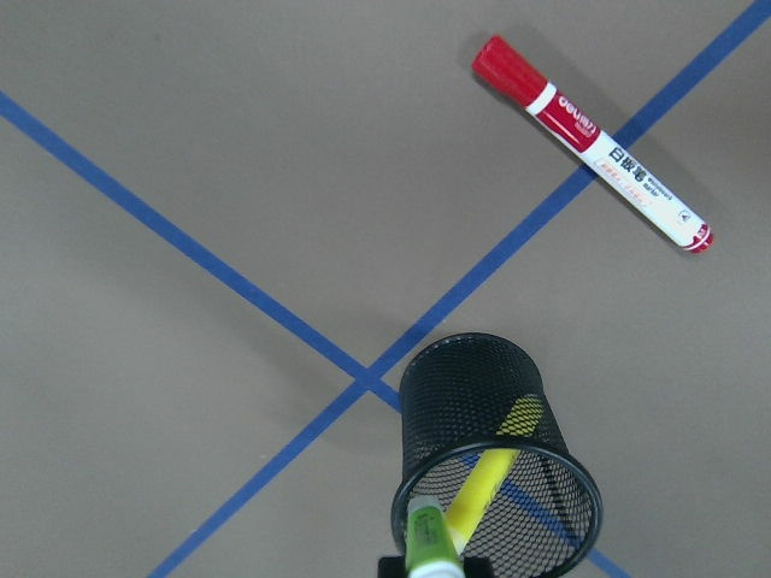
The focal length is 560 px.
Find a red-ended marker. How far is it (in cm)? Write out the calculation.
Location: (590, 142)
Opposite edges: (481, 49), (706, 249)
Size in pixels = √((706 - 481)² + (249 - 49)²) = 301 px
Real size ≈ 14.5 cm
Depth = focal length · real size / size in pixels = 560 · 14.5 / 301 = 27.0 cm
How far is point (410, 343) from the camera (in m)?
0.31
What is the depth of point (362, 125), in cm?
26.1
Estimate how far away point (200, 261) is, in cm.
29.1
